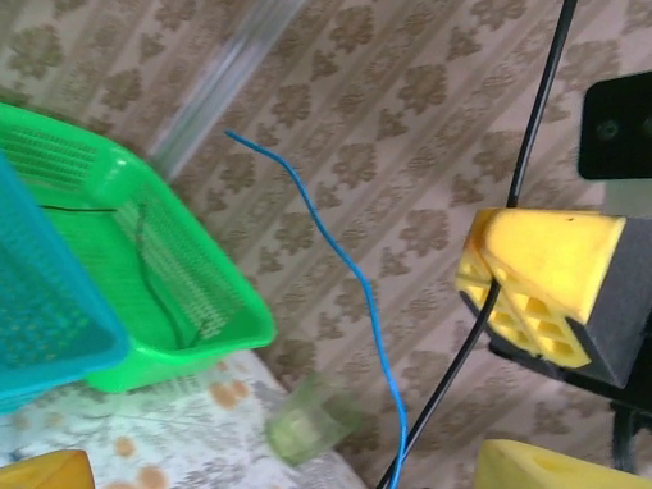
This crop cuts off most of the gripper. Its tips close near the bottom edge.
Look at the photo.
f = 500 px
### The floral cloth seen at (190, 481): lateral and vertical shift needed to align the TCP?
Left: 8.2 cm / down: 29.9 cm.

### Forward distance along the gripper's axis, fingertips to the floral cloth?
Roughly 27.4 cm.

